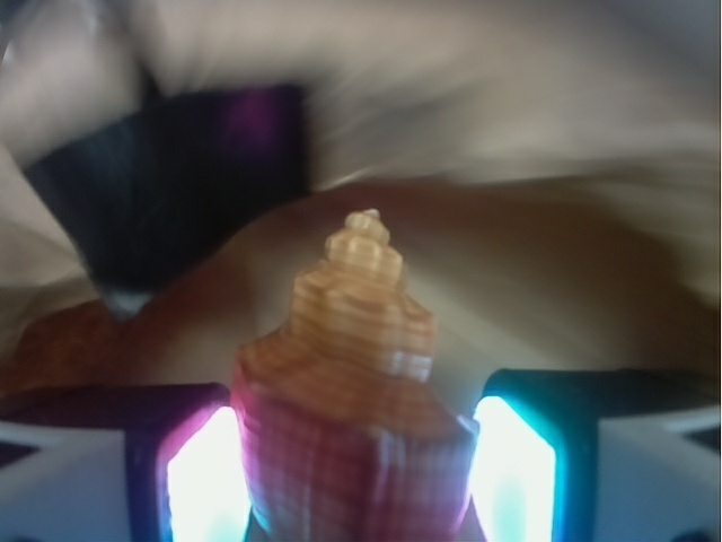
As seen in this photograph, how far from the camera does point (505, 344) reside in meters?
0.140

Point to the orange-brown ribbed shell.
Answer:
(350,372)

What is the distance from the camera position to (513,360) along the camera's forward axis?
0.459 ft
